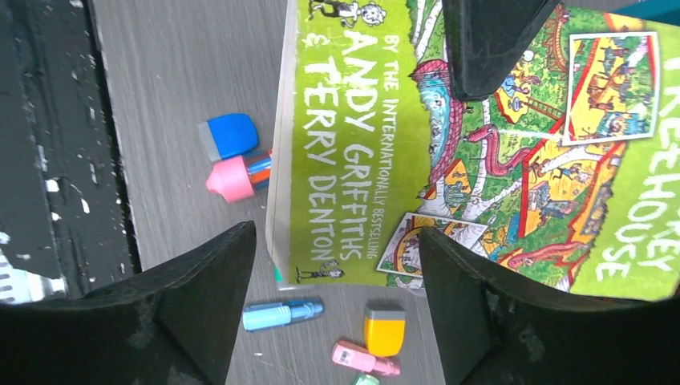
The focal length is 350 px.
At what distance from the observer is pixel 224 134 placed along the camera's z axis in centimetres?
34.5

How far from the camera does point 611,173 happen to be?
13.4 cm

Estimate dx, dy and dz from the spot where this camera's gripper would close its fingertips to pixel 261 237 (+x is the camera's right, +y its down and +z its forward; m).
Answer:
(-0.085, 0.030, 0.227)

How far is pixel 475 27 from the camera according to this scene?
0.108m

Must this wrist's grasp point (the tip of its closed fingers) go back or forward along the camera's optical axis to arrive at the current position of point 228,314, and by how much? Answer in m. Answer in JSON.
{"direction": "back", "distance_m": 0.032}

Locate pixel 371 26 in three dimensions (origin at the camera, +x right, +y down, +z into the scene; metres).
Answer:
(0.010, -0.054, 0.111)

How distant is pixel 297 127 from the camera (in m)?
0.117

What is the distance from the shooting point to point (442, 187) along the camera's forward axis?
0.425 ft

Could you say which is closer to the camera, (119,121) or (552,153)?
(552,153)

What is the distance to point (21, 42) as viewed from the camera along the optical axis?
32.3 cm

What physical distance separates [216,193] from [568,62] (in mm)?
326

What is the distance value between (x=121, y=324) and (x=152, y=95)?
0.351 m

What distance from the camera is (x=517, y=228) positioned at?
0.455 feet

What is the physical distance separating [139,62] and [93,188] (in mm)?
134

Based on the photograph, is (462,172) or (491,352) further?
(462,172)

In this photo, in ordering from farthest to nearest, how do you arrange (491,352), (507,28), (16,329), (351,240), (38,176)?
1. (38,176)
2. (351,240)
3. (507,28)
4. (491,352)
5. (16,329)

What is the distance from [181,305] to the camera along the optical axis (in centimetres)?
8.3

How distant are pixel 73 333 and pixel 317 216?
8.8 cm

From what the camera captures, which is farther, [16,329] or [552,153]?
[552,153]

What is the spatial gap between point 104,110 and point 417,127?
1.144 feet

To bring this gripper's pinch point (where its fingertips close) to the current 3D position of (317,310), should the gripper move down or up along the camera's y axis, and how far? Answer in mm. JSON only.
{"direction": "down", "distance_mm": 111}

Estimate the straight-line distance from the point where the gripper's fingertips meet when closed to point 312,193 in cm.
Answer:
2.9

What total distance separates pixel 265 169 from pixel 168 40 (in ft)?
0.560

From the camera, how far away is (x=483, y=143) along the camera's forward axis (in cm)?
12.5

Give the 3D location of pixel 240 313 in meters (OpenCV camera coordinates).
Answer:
(-0.038, 0.045, 0.129)

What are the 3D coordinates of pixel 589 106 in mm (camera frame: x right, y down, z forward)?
(92, -32, 127)

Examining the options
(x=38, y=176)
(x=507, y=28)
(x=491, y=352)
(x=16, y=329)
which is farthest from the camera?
(x=38, y=176)
